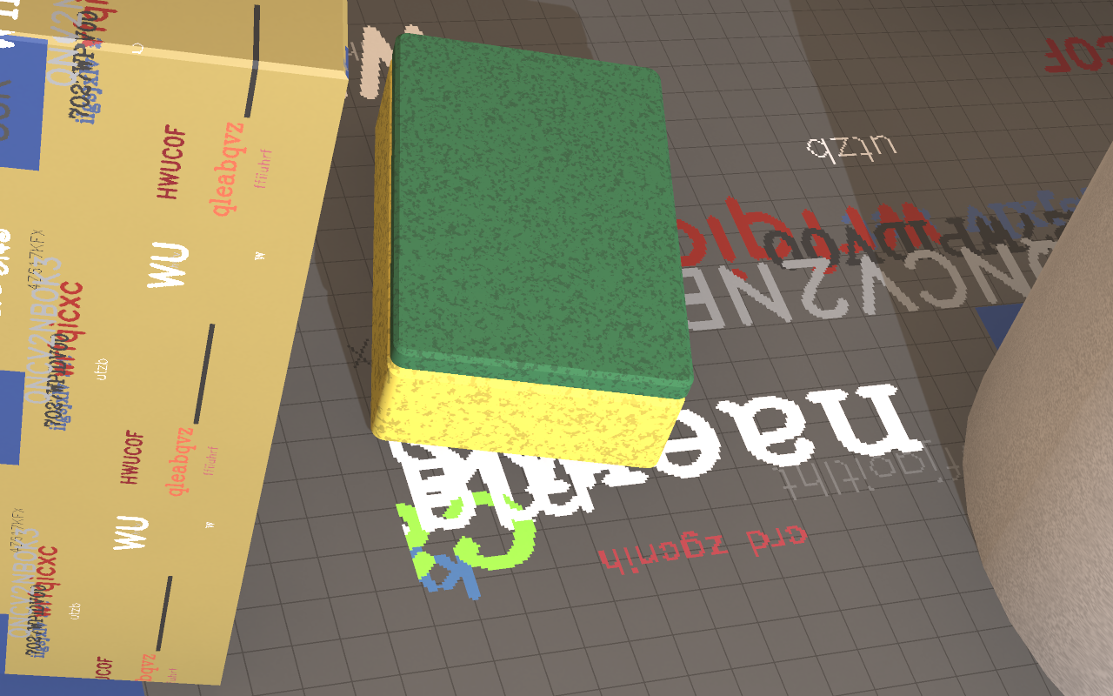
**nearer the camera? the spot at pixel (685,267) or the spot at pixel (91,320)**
The spot at pixel (91,320)

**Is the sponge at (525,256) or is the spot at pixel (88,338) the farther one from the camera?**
The sponge at (525,256)

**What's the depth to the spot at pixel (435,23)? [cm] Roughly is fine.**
54cm

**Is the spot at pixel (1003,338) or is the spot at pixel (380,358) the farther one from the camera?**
The spot at pixel (1003,338)

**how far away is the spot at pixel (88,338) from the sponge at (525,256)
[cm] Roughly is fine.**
14cm

